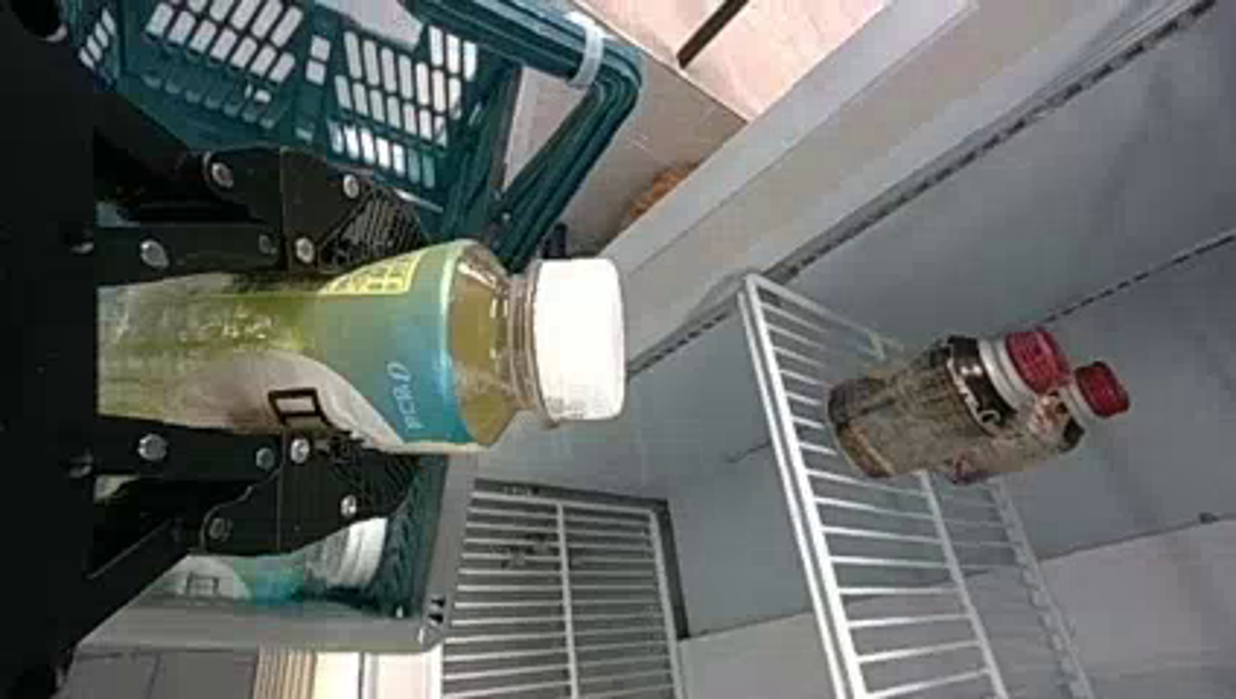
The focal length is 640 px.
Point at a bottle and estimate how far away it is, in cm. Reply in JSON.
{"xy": [409, 350], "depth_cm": 13.6}
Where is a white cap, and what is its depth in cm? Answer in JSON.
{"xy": [578, 304], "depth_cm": 14.1}
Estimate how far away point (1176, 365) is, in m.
0.515
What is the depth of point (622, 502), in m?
0.874
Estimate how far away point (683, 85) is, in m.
1.179
